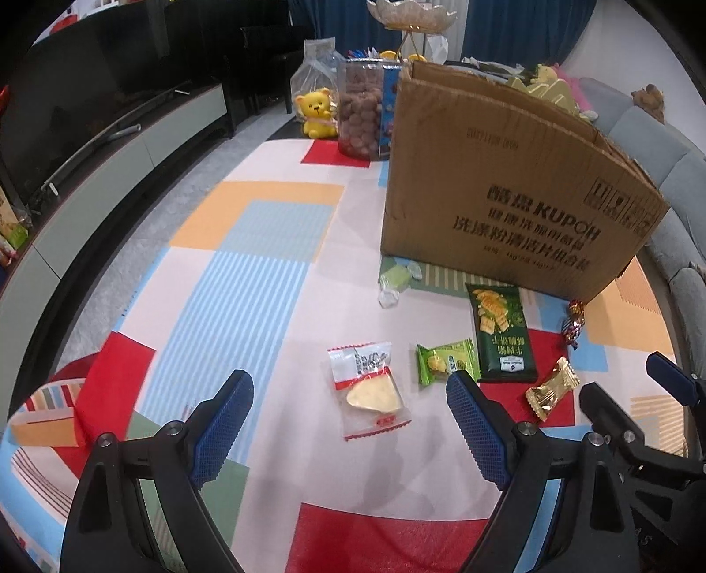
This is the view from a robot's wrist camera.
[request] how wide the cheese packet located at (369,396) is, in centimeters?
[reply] about 3.8 centimeters
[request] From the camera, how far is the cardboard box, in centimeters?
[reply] about 14.5 centimeters
